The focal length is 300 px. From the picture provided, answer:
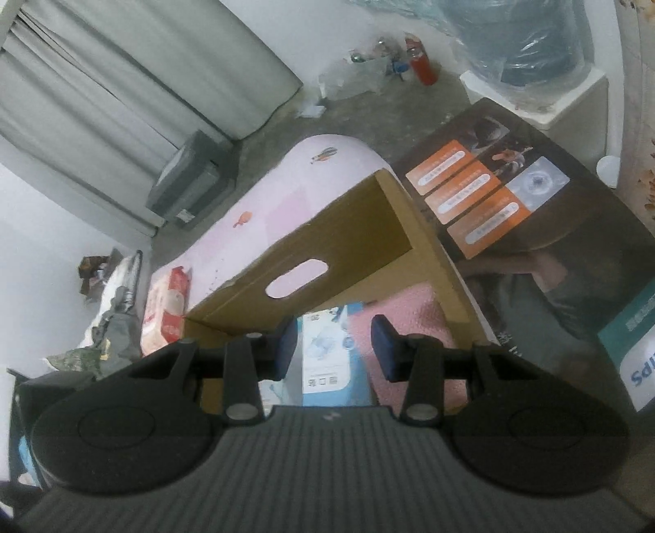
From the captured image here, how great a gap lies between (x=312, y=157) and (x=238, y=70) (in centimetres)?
173.1

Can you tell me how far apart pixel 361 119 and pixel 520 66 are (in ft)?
3.727

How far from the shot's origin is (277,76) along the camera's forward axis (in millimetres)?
1841

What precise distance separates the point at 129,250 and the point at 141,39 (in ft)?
6.249

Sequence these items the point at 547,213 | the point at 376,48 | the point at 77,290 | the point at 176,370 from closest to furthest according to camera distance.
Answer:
1. the point at 176,370
2. the point at 547,213
3. the point at 376,48
4. the point at 77,290

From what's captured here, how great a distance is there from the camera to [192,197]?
72.45 inches

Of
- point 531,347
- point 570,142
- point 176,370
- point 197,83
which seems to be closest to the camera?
point 176,370

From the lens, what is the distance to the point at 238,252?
1.826 feet

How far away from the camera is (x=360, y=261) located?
316 mm

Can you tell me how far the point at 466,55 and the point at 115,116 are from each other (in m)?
2.445

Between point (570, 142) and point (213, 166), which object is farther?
point (213, 166)

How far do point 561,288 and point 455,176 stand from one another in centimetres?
19.8

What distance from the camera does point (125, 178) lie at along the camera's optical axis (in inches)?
83.55

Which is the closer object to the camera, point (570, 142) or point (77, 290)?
point (570, 142)

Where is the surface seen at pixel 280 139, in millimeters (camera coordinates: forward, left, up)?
(1822, 337, 761)

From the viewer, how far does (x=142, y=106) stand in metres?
1.748

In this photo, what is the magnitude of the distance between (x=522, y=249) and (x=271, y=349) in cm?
28.3

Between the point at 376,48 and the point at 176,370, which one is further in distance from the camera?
the point at 376,48

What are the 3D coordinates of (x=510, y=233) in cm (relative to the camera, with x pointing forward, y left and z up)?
(29.1, -19.1, 2.9)

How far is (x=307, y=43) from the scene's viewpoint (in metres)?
1.535

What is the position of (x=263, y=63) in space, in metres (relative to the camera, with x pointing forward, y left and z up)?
(1.744, 0.482, 1.339)

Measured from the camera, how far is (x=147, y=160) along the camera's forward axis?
6.794 ft

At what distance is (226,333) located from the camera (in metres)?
0.364
